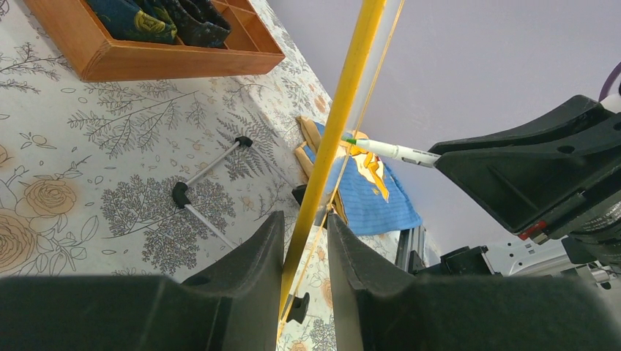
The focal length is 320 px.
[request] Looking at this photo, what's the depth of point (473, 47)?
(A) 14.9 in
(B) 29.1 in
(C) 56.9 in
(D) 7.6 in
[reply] (B)
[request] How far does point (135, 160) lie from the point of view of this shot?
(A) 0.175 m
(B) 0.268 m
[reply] (B)
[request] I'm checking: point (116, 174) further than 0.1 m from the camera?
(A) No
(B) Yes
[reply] (B)
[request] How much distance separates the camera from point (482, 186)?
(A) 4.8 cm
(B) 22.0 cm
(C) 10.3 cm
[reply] (B)
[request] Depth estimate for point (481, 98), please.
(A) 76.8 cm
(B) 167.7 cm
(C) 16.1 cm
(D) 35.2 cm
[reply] (A)
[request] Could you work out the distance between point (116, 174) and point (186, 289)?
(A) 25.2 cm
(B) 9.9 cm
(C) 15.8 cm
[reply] (A)
